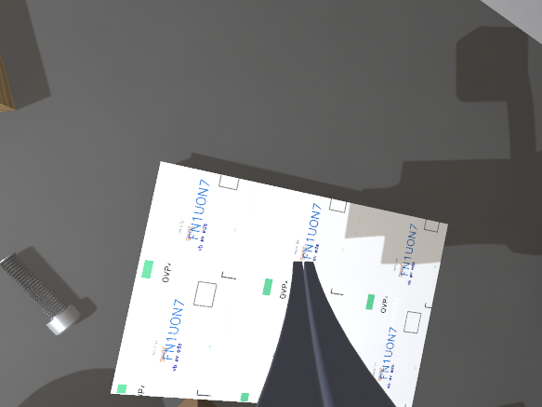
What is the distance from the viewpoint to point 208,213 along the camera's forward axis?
0.211m

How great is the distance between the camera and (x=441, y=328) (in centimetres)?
27.6

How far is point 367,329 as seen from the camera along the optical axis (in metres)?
0.236

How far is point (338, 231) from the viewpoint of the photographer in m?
0.228

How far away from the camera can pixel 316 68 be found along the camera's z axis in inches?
9.63

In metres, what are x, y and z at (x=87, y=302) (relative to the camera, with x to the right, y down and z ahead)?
(-0.108, 0.058, 0.224)

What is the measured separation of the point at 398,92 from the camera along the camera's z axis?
258mm

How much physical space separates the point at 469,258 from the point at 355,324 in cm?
11.4

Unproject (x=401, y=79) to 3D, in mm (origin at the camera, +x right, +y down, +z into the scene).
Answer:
(94, -89, 258)

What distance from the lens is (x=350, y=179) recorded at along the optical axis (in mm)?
254

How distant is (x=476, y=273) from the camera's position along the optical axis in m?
0.280

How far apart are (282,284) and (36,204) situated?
0.488 feet

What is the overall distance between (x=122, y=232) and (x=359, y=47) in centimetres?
19.9
